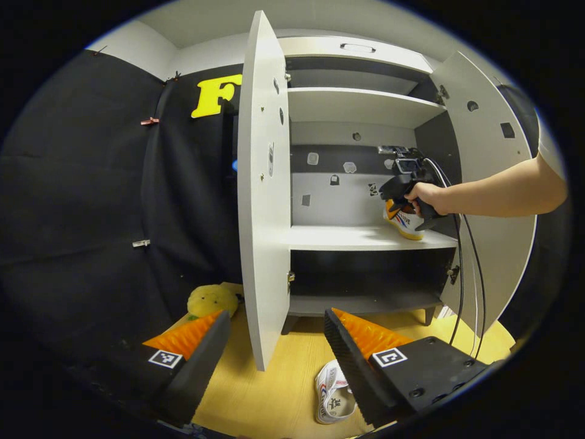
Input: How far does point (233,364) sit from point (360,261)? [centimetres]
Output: I get 58 centimetres.
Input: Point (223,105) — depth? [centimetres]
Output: Roughly 75 centimetres.
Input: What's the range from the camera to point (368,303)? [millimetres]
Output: 468 millimetres, roughly.
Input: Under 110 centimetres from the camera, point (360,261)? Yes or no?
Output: Yes.
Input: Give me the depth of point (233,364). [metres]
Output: Depth: 0.35 metres.
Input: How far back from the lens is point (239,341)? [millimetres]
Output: I'd estimate 453 millimetres.
